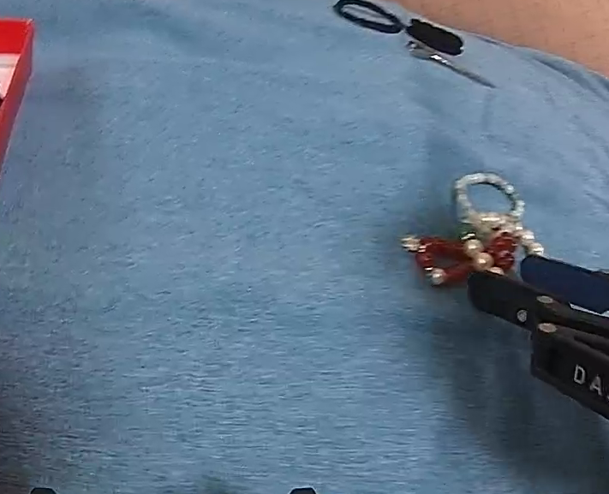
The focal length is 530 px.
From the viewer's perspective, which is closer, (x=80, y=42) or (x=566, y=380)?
(x=566, y=380)

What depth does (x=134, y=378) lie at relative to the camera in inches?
5.94

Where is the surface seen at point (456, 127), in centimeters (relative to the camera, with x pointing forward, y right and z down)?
(33.7, 10.3, -8.2)

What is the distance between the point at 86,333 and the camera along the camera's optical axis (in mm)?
155

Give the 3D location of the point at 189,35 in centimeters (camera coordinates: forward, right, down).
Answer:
(29.5, -6.1, -13.0)

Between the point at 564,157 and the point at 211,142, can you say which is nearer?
the point at 211,142

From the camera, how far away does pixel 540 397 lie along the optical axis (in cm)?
21.5

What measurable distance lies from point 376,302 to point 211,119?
0.381ft

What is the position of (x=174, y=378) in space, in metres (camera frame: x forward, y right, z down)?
(0.156, -0.040, 0.041)

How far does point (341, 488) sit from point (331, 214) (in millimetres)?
120

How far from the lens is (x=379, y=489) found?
157 mm

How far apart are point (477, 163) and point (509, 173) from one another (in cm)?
3.0

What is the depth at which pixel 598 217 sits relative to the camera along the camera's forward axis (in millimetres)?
352

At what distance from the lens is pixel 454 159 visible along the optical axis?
0.304 metres

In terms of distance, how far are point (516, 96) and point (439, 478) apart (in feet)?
1.221

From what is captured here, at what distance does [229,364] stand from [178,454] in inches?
1.43

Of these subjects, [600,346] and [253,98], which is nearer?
[600,346]

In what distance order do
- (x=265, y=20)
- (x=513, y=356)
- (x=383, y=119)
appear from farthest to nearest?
(x=265, y=20), (x=383, y=119), (x=513, y=356)

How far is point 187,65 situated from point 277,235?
123 mm

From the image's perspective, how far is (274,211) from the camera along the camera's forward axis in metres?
0.221

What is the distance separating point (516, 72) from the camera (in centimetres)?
48.9

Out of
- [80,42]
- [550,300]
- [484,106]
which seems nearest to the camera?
[550,300]

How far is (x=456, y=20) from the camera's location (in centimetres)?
56.3
